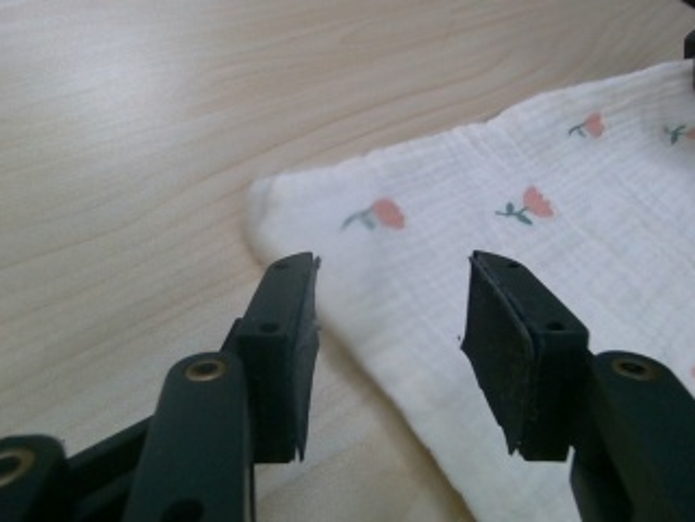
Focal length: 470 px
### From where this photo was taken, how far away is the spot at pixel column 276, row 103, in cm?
21.5 cm.

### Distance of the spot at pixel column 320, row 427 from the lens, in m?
0.137 m.

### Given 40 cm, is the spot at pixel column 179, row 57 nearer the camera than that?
Yes.

